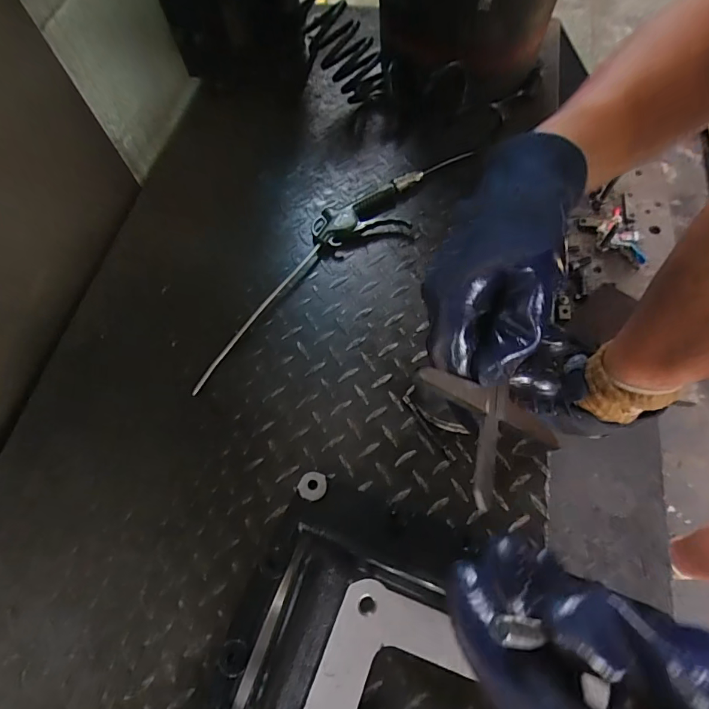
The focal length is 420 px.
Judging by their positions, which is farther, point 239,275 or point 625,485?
point 625,485

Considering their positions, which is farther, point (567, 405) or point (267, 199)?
point (267, 199)

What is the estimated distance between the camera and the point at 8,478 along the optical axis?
47.5 centimetres

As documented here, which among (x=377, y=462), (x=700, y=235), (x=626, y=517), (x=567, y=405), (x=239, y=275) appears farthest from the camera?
(x=626, y=517)

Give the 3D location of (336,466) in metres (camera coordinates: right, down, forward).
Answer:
(-0.021, 0.127, 0.477)

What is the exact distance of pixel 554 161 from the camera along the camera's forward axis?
0.231 metres

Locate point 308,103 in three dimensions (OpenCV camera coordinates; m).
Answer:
(-0.081, -0.438, 0.735)

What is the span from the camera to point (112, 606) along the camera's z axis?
427 mm

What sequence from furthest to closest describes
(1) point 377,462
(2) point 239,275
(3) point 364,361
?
(2) point 239,275 → (3) point 364,361 → (1) point 377,462

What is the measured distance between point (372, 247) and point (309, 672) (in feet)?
1.647

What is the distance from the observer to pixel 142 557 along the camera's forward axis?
445 mm

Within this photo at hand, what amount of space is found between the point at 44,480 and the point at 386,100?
27.93 inches

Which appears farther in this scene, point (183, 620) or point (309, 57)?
point (309, 57)

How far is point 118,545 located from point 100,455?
102 mm

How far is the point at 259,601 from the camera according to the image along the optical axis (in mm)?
415

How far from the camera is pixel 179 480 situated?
473 millimetres

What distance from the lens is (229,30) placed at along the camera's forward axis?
0.680 metres

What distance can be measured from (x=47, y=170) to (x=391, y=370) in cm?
50.4

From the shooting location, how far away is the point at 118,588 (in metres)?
0.434

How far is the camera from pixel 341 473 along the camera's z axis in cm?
47.2

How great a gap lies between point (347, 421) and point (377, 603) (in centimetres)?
28.1

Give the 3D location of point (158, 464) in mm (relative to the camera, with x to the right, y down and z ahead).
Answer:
(-222, 125, 480)

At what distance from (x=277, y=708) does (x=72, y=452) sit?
15.95 inches
